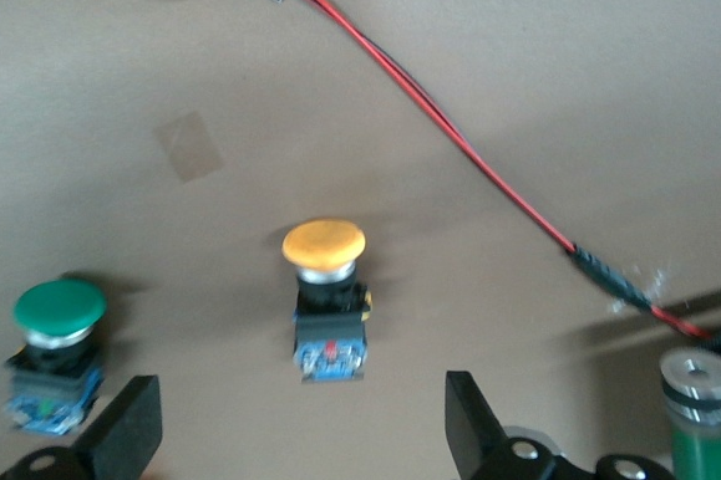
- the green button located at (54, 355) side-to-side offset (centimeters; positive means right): -12.9
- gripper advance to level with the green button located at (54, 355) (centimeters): 6.9
